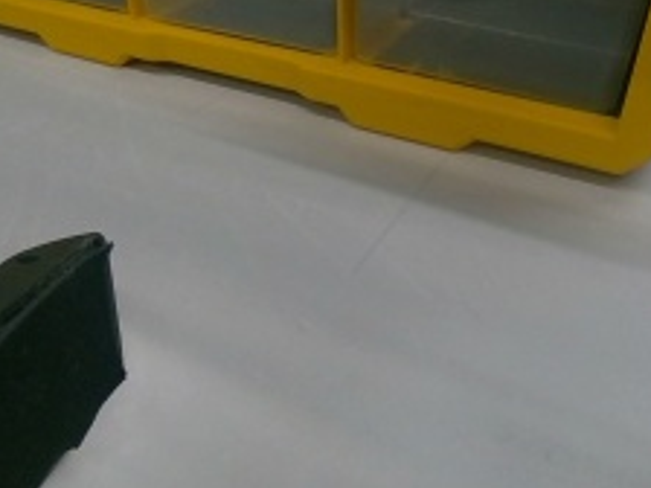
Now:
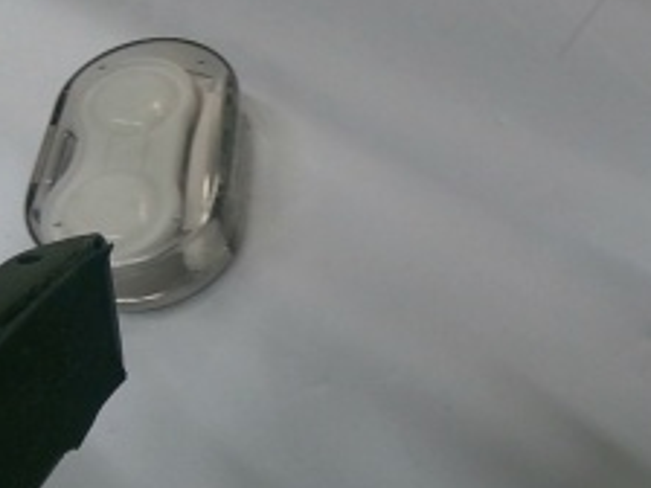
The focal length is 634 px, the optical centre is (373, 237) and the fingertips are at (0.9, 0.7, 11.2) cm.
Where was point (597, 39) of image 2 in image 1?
[387, 255]
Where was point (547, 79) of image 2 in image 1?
[345, 290]
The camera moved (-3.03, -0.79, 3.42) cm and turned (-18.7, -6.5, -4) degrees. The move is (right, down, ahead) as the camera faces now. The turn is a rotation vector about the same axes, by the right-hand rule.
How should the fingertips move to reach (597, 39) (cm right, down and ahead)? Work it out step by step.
In image 1: (387, 255)
Lens distortion: small
Corrected for the turn = (387, 255) rotated by (18.7, 6.5, 4) degrees = (469, 45)
Shift in x = 469 - 597 = -128 px
Pixels from centre = 469 - 373 = 96 px
Depth = (focal length * move right - pixels from centre * move ahead) / shift = (634 * (-3.03) - 96 * 3.42) / (-128) = (-1921.02 - 328.32) / (-128) = -2249.34 / (-128) = 17.6 cm
Right of the camera = (x - centre x) * depth / focal length = (597 - 373) * 17.6 / 634 = 6.2 cm
Down from the camera = (y - centre y) * depth / focal length = (39 - 237) * 17.6 / 634 = -5.5 cm
From the fingertips = (right, down, depth) - fingertips = (6.2, -5.5, 17.6) - (0.9, 0.7, 11.2) = (5.3, -6.2, 6.4) cm
Between the fingers? no
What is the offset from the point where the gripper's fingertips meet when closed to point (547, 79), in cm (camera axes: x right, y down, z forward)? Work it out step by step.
In image 1: (345, 290)
Lens distortion: small
Corrected for the turn = (345, 290) rotated by (18.7, 6.5, 4) degrees = (422, 80)
Shift in x = 422 - 547 = -125 px
Pixels from centre = 422 - 373 = 49 px
Depth = (focal length * move right - pixels from centre * move ahead) / shift = (634 * (-3.03) - 49 * 3.42) / (-125) = (-1921.02 - 167.58) / (-125) = -2088.6 / (-125) = 16.7 cm
Right of the camera = (x - centre x) * depth / focal length = (547 - 373) * 16.7 / 634 = 4.6 cm
Down from the camera = (y - centre y) * depth / focal length = (79 - 237) * 16.7 / 634 = -4.2 cm
From the fingertips = (right, down, depth) - fingertips = (4.6, -4.2, 16.7) - (0.9, 0.7, 11.2) = (3.7, -4.9, 5.5) cm
Between the fingers? no
